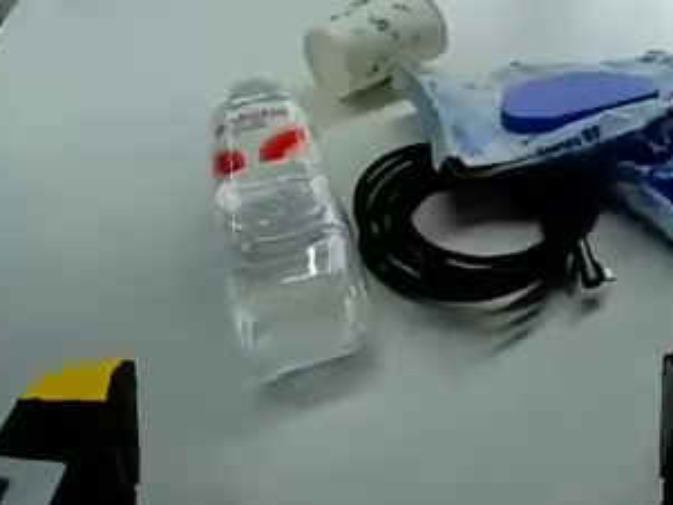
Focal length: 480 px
The spot at (25, 21) vs the spot at (213, 233), which is nearer the lens? -> spot at (213, 233)
is the spot at (296, 329) further away than 10 inches from cam -> no
does the spot at (329, 416) sit closer to the lens than the spot at (401, 34) does -> yes
The spot at (12, 92) further away than the spot at (372, 235)? -> yes
How far are the spot at (372, 235) and the spot at (213, 233) from each other (inches)? -> 3.4
